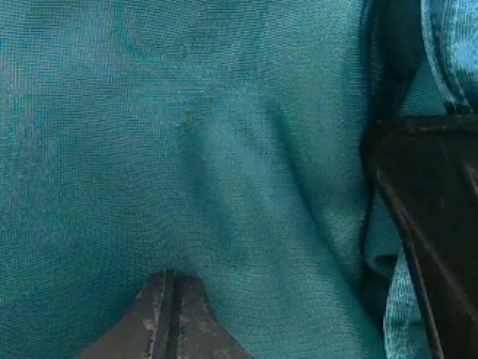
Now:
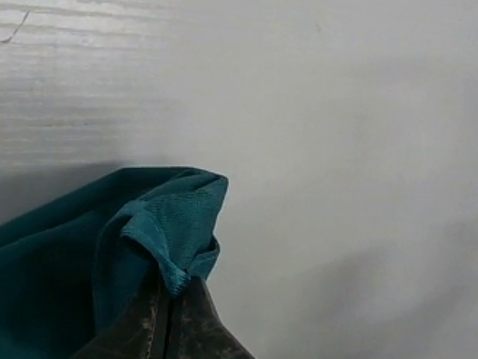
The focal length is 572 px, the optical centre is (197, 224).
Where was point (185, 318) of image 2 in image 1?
on the gripper
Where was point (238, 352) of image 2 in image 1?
on the gripper
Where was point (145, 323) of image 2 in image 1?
on the gripper
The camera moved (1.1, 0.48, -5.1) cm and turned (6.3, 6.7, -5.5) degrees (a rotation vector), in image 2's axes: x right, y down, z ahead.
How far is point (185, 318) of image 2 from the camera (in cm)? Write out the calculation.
In image 1: it moves with the camera, so can't triangulate
Depth by eye: about 10.8 cm
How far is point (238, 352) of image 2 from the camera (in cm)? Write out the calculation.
In image 1: it moves with the camera, so can't triangulate
Depth by eye: about 9.1 cm
